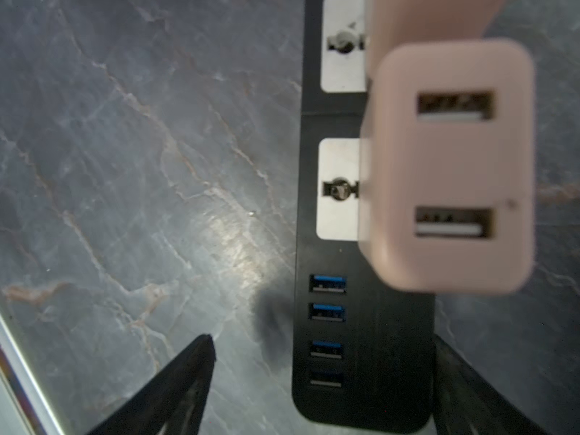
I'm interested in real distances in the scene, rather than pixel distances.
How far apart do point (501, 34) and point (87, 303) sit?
24.4 centimetres

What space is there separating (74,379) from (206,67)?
175 millimetres

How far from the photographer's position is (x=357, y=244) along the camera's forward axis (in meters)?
0.083

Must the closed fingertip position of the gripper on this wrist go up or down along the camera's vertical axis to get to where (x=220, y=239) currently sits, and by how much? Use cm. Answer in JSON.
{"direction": "up", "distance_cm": 3.7}

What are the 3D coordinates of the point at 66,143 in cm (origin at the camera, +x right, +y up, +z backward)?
(-12.6, 4.0, -15.2)

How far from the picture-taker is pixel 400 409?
0.081m

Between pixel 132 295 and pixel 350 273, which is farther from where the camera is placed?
pixel 132 295

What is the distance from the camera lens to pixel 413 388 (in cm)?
8.0

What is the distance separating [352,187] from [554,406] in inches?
4.94

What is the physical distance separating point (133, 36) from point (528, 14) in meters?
0.198

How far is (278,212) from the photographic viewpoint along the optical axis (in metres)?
0.123

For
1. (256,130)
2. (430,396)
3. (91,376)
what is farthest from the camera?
(91,376)

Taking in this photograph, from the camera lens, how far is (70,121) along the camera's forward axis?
0.152 meters

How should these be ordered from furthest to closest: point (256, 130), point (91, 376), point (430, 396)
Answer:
point (91, 376), point (256, 130), point (430, 396)

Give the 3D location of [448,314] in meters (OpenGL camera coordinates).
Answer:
(0.072, -0.041, -0.105)

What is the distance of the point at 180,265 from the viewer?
13.6 cm

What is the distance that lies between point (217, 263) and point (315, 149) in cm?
7.7

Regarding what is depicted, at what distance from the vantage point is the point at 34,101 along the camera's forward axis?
0.158m

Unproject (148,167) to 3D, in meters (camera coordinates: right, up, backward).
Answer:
(-0.075, 0.025, -0.140)

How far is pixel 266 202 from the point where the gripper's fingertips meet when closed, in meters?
0.065

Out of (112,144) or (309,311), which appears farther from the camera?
(112,144)

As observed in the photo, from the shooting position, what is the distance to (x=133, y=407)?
6.7 centimetres

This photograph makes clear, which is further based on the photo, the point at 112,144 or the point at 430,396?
the point at 112,144

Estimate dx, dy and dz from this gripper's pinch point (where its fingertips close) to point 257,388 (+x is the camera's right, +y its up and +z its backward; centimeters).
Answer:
(-2.4, -3.2, -3.1)

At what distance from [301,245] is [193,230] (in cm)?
7.0

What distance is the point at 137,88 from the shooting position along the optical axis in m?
0.142

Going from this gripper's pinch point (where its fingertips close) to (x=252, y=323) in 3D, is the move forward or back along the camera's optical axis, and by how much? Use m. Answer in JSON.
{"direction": "forward", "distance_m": 0.031}
